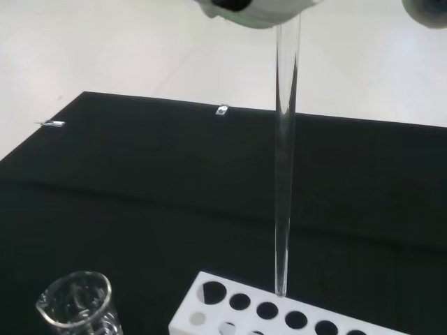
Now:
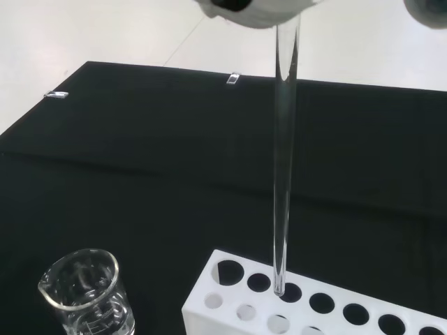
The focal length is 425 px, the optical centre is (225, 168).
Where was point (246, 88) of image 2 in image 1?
[235, 119]
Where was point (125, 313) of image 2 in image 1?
[115, 331]
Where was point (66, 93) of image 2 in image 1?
[63, 123]
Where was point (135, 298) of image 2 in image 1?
[126, 318]
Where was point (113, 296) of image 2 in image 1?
[105, 316]
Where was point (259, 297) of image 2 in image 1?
[239, 315]
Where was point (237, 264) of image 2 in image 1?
[221, 285]
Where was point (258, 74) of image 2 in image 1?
[247, 106]
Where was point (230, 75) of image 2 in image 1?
[218, 107]
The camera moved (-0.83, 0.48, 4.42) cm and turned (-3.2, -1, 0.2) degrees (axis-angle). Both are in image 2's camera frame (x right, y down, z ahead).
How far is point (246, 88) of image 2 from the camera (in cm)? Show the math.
In image 1: (235, 119)
Lens distortion: small
Corrected for the turn = (235, 119) rotated by (3.2, 1, -0.2) degrees = (242, 95)
Shift in y = 95 - 88 = 7 px, too small to triangulate
Depth by eye: about 84.2 cm
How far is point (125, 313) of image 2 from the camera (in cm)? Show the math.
In image 1: (115, 331)
Lens distortion: small
Corrected for the turn = (115, 331) rotated by (3.2, 1, -0.2) degrees = (125, 304)
Shift in y = 304 - 313 = -9 px, too small to triangulate
Depth by eye: about 42.8 cm
